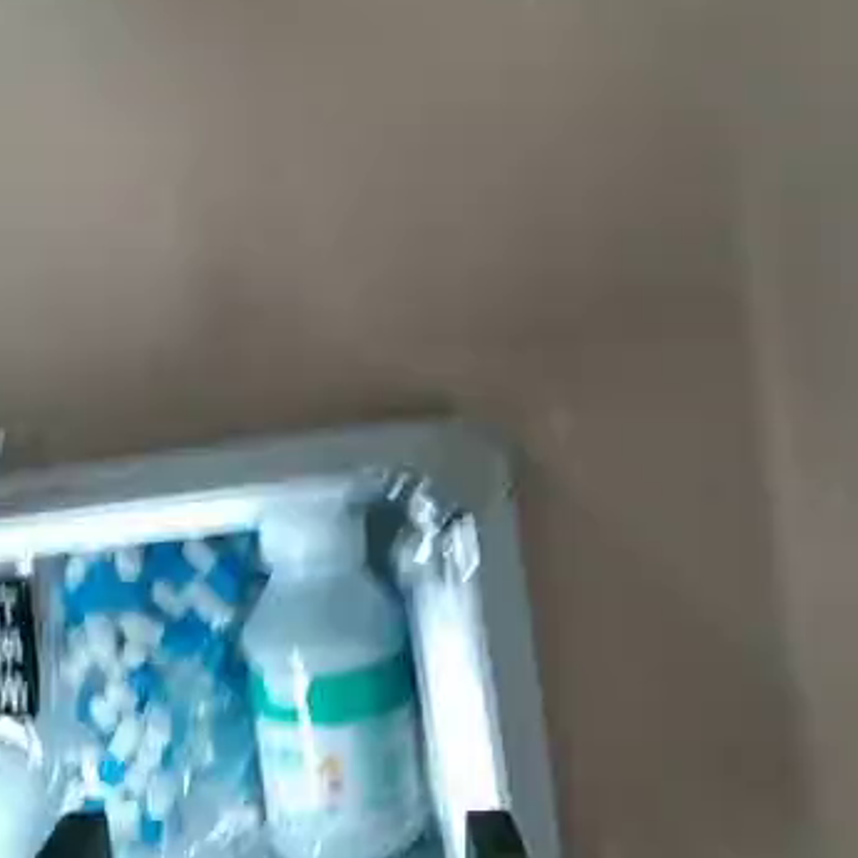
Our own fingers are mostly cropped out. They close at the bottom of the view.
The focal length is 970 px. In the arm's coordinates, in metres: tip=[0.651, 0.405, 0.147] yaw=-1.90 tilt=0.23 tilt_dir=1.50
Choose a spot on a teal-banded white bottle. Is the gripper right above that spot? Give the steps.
Teal-banded white bottle: at (324, 632)
Going straight down, the gripper lands at: (401, 649)
Error right in the image ≈ -0.019 m
Error up in the image ≈ 0.005 m
Image right, in the arm's axes = (cos(yaw), sin(yaw)) = (cos(-1.90), sin(-1.90)) = (-0.323, -0.946)
Image up, in the arm's axes = (-sin(yaw), cos(yaw)) = (0.946, -0.323)
Move = error right * image right + error up * image up = -0.019 * (-0.323, -0.946) + 0.005 * (0.946, -0.323) = (0.011, 0.016) m
New position = tip + move = (0.651, 0.405) + (0.011, 0.016) = (0.662, 0.421) m
Length of the move = sqrt(0.011^2 + 0.016^2) = 0.019 m
Lined up (within 0.02 m)? 0.019 < 0.02, so yes
